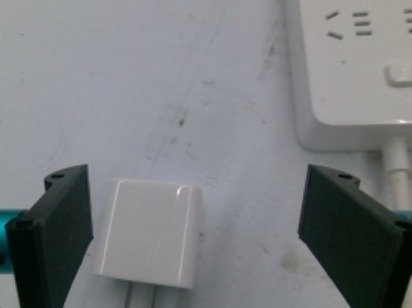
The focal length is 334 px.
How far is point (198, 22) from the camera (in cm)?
22.6
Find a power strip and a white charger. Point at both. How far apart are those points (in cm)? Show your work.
Power strip: pixel (391, 72), depth ~ 16.1 cm
White charger: pixel (150, 232), depth ~ 15.6 cm
Gap across the image ~ 14.0 cm
Depth gap = 16.1 - 15.6 = 0.5 cm
Distance = sqrt(gap across the image**2 + depth gap**2) = sqrt(14.0**2 + 0.5**2) = 14.0 cm
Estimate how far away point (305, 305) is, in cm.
16.2
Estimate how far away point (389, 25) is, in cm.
17.2
